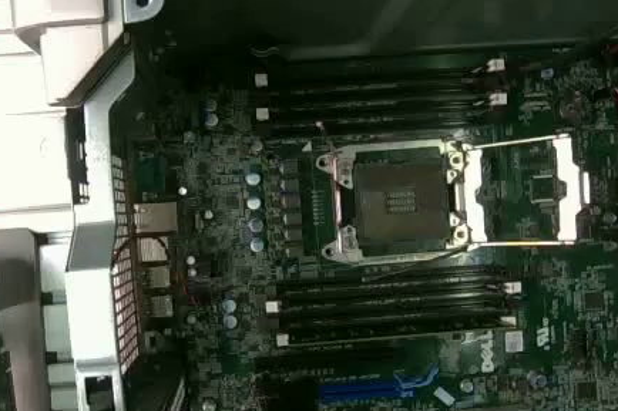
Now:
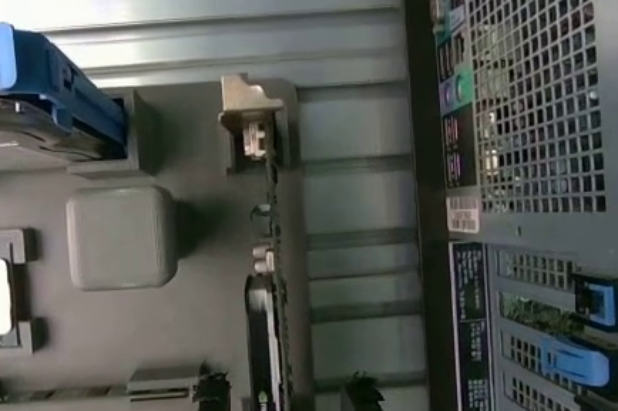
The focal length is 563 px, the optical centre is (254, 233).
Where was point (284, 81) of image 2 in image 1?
[22, 230]
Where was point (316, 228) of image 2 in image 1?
[54, 346]
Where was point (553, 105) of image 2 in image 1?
hidden
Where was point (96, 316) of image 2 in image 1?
out of view
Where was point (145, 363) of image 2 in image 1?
out of view
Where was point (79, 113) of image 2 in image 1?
out of view
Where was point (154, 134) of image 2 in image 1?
out of view
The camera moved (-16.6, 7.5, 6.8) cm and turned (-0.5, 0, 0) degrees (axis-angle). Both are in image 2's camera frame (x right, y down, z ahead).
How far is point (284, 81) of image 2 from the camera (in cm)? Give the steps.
Match in image 1: (22, 230)
Lens distortion: small
With the camera's turn undone = (22, 230) rotated by (0.5, 0, 0) degrees = (22, 225)
Disparity in x = 22 − 284 = -262 px
Pixels from centre = 22 − 254 = -232 px
Depth = (focal length × move right − pixels from centre × move ahead) ÷ disparity = (563 × (-16.6) − (-232) × 6.8) ÷ (-262) = (-9345.8 − (-1577.6)) ÷ (-262) = -7768.2 ÷ (-262) = 29.6 cm
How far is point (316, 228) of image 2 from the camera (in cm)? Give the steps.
Match in image 1: (54, 346)
Lens distortion: small
With the camera's turn undone = (54, 346) rotated by (0.5, 0, 0) degrees = (54, 341)
Disparity in x = 54 − 316 = -262 px
Pixels from centre = 54 − 254 = -200 px
Depth = (focal length × move right − pixels from centre × move ahead) ÷ disparity = (563 × (-16.6) − (-200) × 6.8) ÷ (-262) = (-9345.8 − (-1360)) ÷ (-262) = -7985.8 ÷ (-262) = 30.5 cm
